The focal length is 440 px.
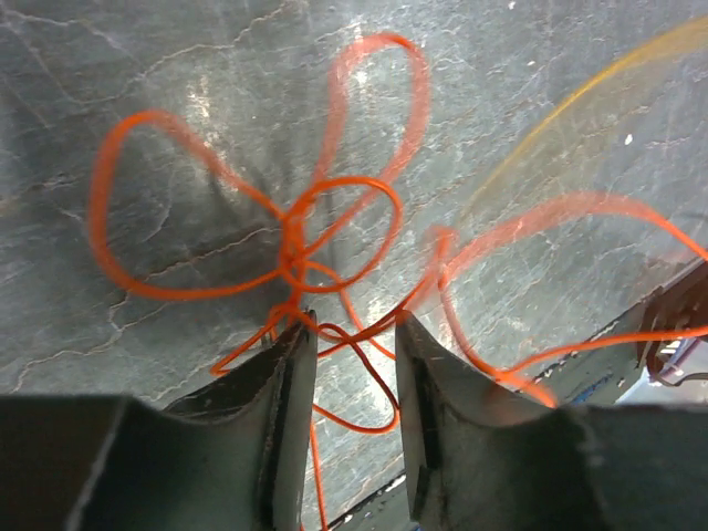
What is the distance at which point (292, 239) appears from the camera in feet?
0.46

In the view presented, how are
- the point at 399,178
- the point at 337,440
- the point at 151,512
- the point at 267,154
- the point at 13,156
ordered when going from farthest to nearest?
the point at 337,440 → the point at 399,178 → the point at 267,154 → the point at 13,156 → the point at 151,512

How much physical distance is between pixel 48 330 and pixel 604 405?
0.396 ft

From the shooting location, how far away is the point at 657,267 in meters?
0.36

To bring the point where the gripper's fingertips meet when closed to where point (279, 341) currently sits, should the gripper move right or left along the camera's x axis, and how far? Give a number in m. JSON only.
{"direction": "left", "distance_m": 0.019}

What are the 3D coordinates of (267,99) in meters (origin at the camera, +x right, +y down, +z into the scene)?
(-0.025, -0.045, 0.117)

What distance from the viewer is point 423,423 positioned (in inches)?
3.19

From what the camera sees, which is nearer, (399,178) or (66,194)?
(66,194)

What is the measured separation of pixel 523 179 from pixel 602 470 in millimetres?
188

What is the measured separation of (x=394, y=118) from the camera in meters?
0.14

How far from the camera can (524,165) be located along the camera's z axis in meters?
0.20

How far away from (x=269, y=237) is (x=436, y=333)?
10.4cm

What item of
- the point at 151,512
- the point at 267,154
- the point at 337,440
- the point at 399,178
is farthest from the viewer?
the point at 337,440

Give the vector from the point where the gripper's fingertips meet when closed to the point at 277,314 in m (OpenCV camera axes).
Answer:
(-0.026, -0.003, -0.003)

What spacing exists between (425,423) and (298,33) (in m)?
0.10

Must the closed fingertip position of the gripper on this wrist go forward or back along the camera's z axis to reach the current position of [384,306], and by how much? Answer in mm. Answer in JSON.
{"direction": "forward", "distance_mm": 27}

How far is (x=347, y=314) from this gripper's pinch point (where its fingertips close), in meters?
0.02

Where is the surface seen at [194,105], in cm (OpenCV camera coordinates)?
(-4.1, -4.0, 10.7)

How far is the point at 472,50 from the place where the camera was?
0.504 feet

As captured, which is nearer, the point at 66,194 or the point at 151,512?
the point at 151,512

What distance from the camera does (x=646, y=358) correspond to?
41.7 centimetres

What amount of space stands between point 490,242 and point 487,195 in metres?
0.03

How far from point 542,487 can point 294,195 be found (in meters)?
0.11

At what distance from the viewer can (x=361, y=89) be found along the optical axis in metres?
0.13

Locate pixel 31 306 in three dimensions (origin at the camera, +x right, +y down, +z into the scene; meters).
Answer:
(-0.079, 0.010, 0.102)

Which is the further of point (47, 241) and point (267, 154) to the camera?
point (267, 154)

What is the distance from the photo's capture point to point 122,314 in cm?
11.6
